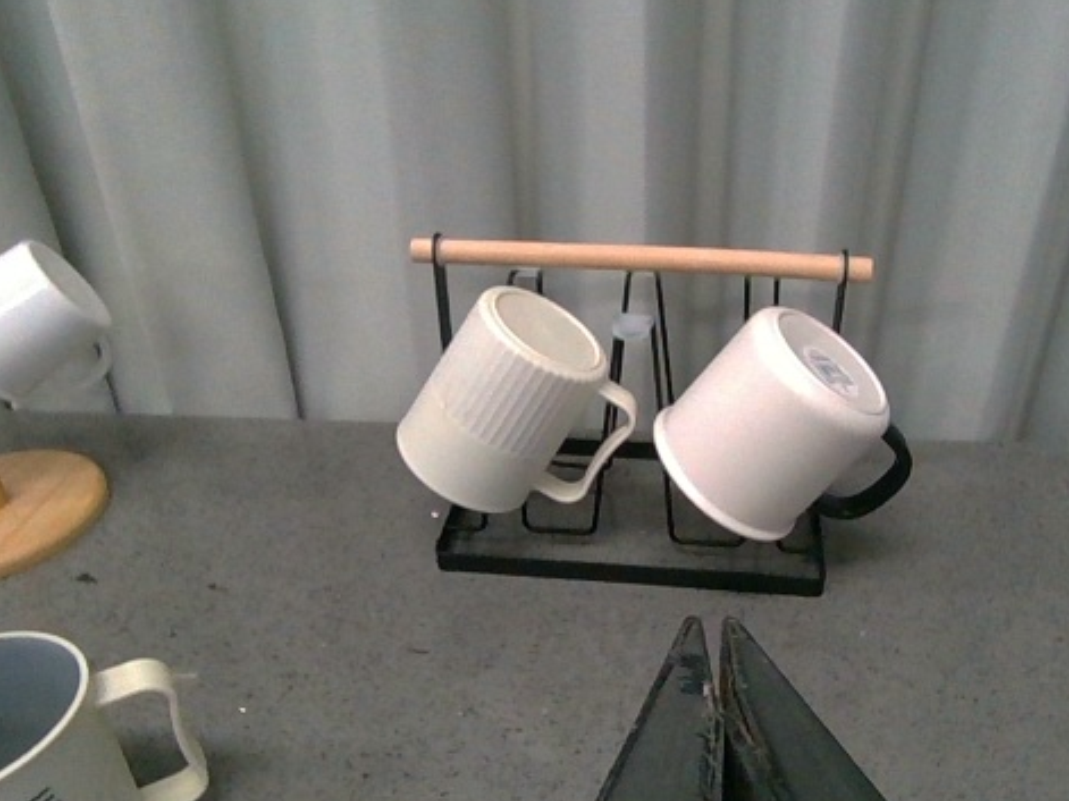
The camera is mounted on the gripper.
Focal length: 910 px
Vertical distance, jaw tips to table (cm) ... 27.3
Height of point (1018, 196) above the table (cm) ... 17.9
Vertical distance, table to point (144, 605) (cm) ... 0.0
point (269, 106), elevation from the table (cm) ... 22.5
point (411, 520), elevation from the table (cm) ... 0.0
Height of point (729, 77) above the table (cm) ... 23.9
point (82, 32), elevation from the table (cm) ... 27.4
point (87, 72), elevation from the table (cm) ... 25.2
